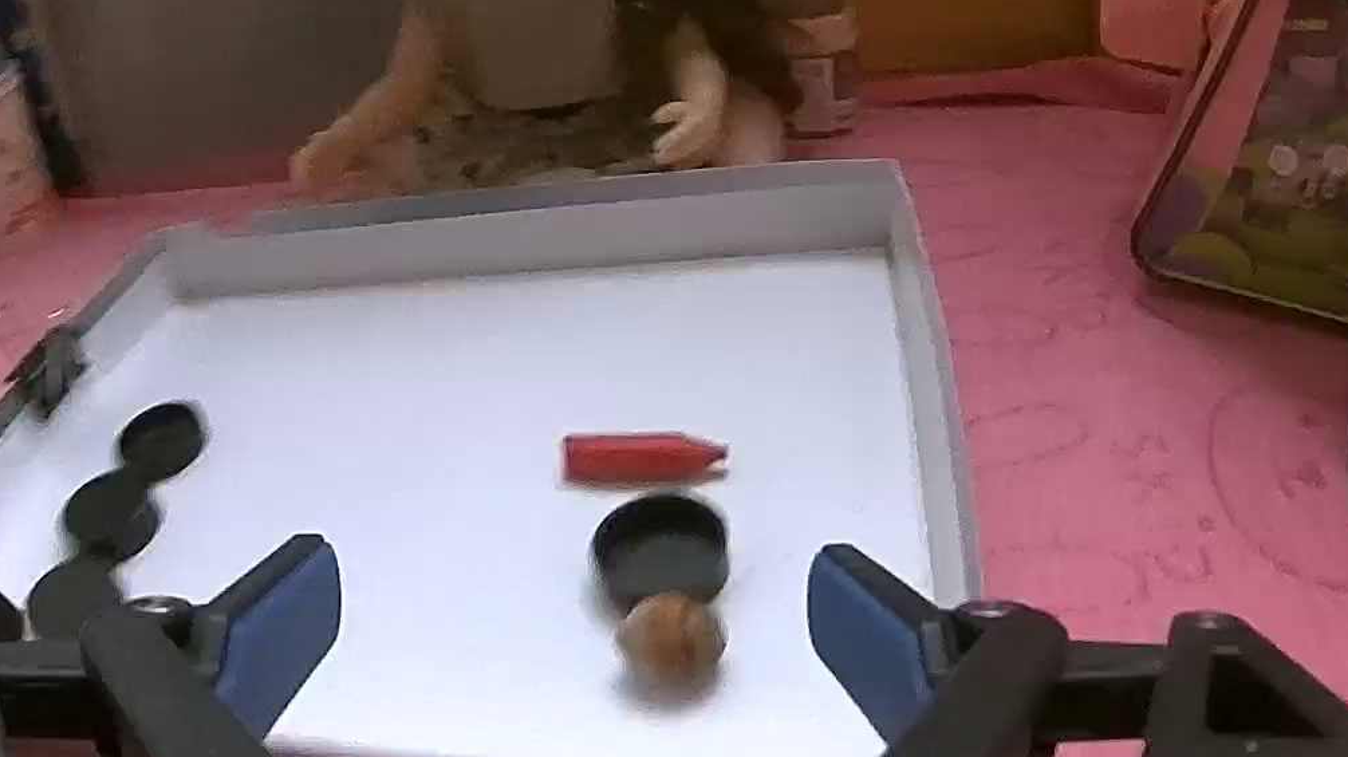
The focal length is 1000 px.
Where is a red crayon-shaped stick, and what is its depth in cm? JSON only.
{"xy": [643, 460], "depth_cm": 26.9}
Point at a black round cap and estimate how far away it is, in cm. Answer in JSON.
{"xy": [659, 554], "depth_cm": 23.9}
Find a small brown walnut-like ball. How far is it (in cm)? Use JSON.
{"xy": [670, 641], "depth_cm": 21.0}
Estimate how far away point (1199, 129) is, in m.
0.260
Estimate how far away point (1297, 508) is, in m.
0.211
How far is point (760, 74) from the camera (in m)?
0.390
